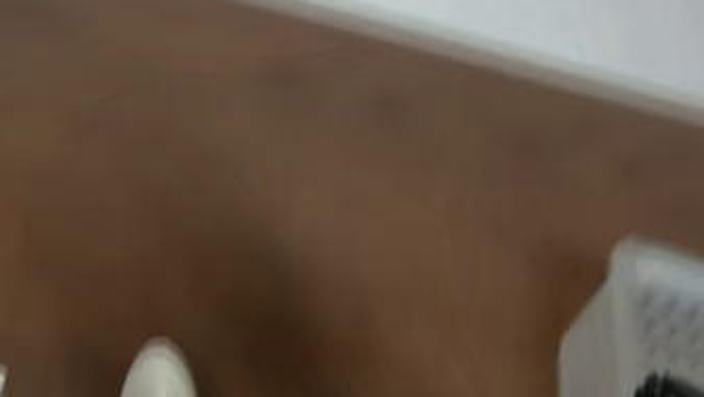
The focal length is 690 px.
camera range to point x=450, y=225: 0.47 m.
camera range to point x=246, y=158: 0.46 m.
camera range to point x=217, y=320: 0.38 m.
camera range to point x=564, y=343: 0.43 m.
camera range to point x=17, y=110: 0.43 m.
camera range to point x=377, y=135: 0.50 m.
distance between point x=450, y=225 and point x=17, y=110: 0.30 m.
